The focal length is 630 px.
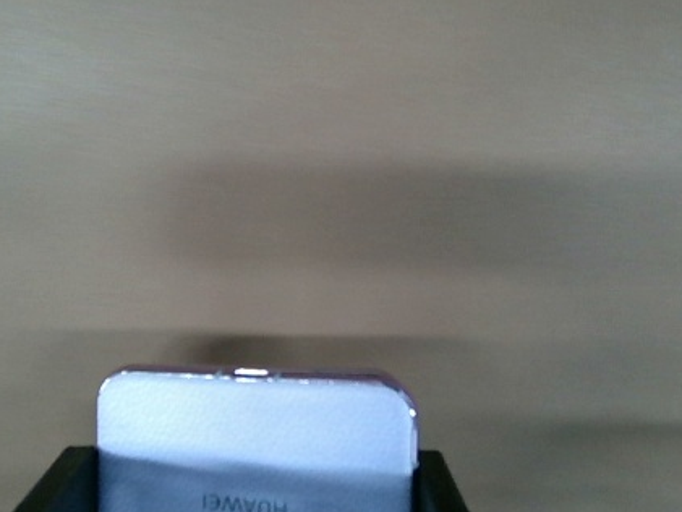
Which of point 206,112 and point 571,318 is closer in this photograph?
point 206,112

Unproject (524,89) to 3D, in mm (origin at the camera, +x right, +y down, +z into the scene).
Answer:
(54, -49, 188)

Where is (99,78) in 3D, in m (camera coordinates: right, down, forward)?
(-0.070, -0.051, 0.175)

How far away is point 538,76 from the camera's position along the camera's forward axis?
0.188 meters

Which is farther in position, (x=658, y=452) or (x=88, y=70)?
(x=658, y=452)

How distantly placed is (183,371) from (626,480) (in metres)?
0.155

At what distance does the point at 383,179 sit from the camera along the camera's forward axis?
0.189 meters

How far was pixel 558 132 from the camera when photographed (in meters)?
0.192

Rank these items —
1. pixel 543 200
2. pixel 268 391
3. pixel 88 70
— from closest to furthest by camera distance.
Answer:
pixel 268 391
pixel 88 70
pixel 543 200

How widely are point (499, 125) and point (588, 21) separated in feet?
0.129

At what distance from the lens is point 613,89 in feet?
0.627

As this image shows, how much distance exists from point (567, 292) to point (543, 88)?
2.49 inches

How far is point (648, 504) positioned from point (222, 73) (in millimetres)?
197

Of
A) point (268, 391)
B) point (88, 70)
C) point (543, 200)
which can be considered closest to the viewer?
point (268, 391)

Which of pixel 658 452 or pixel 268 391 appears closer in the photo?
pixel 268 391

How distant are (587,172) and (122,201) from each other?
0.141m

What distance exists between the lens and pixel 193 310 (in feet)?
0.625

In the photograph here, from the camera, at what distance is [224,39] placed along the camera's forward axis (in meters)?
0.177

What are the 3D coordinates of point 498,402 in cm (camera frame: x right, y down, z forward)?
(5.0, 4.7, 20.5)

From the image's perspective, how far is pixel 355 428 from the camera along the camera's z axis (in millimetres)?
143

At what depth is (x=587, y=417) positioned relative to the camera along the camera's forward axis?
20.9 cm

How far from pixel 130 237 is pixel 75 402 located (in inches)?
2.20

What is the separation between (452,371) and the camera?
20.2 cm
